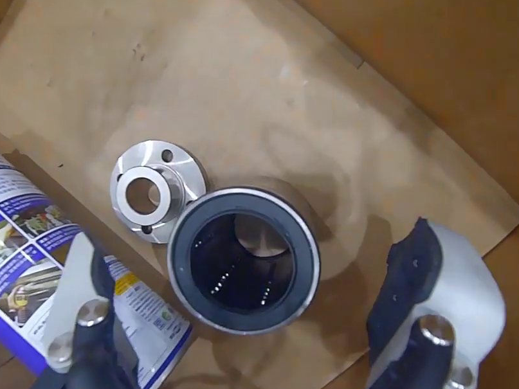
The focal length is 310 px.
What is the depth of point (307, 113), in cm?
15.3
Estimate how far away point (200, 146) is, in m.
0.165
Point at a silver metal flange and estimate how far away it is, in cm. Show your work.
Position in the image: (155, 177)
Edge pixels: (125, 223), (182, 148)
Apparent span = sqrt((182 - 125)^2 + (223 - 148)^2) = 94 px
Actual span: about 4.9 cm
Depth = focal length * actual span / apparent span = 310 * 4.9 / 94 = 16.2 cm
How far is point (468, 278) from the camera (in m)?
0.072
